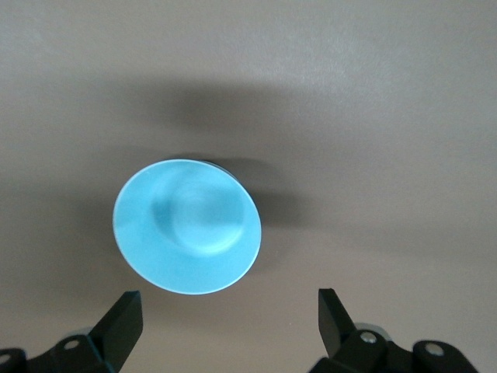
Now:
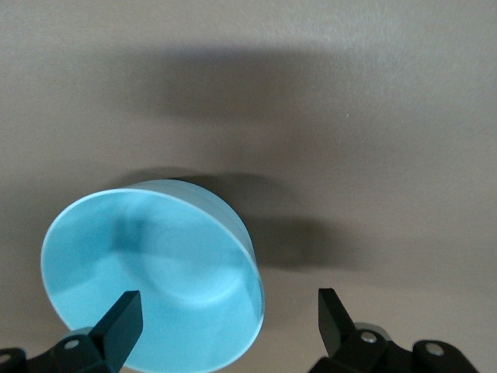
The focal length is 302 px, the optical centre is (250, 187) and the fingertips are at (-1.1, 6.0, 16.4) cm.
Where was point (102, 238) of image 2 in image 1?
[146, 201]
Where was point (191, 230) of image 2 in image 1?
[208, 197]
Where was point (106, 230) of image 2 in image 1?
[149, 195]
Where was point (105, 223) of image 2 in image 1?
[149, 191]
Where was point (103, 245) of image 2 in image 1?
[146, 207]
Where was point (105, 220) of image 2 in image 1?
[149, 189]
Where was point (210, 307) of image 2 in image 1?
[216, 255]
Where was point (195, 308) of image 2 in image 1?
[206, 255]
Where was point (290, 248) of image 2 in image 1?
[276, 212]
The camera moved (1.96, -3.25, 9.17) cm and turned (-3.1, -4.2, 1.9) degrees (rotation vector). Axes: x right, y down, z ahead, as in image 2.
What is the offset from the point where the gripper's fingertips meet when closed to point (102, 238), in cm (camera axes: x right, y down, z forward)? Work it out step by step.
Match in image 1: (146, 201)
Lens distortion: small
Without the rotation = (146, 201) rotated by (3.1, 4.2, -1.9) degrees = (171, 188)
Parallax in x = 171 - 102 = 69 px
Pixels from centre = 171 - 250 = -79 px
Depth = (focal length × move right - pixels from centre × move ahead) / parallax = (302 × 1.96 - (-79) × 9.17) / 69 = (591.92 - (-724.43)) / 69 = 1316.35 / 69 = 19.1 cm
Right of the camera = (x - centre x) × depth / focal length = (102 - 250) × 19.1 / 302 = -9.4 cm
Down from the camera = (y - centre y) × depth / focal length = (238 - 187) × 19.1 / 302 = 3.2 cm
Offset = (right, down, depth) - fingertips = (-9.4, 3.2, 19.1) - (-1.1, 6.0, 16.4) = (-8.3, -2.8, 2.7) cm
Between the fingers? no
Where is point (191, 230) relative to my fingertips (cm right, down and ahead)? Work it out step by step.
Match in image 1: (208, 197)
Lens distortion: small
Without the rotation = (208, 197) rotated by (3.1, 4.2, -1.9) degrees = (230, 182)
Parallax in y = 182 - 230 = -48 px
Pixels from centre = 182 - 187 = -5 px
Depth = (focal length × move down - pixels from centre × move ahead) / parallax = (302 × (-3.25) - (-5) × 9.17) / (-48) = (-981.5 - (-45.85)) / (-48) = -935.65 / (-48) = 19.5 cm
Right of the camera = (x - centre x) × depth / focal length = (191 - 250) × 19.5 / 302 = -3.8 cm
Down from the camera = (y - centre y) × depth / focal length = (230 - 187) × 19.5 / 302 = 2.8 cm
Offset = (right, down, depth) - fingertips = (-3.8, 2.8, 19.5) - (-1.1, 6.0, 16.4) = (-2.7, -3.2, 3.1) cm
Between the fingers? no
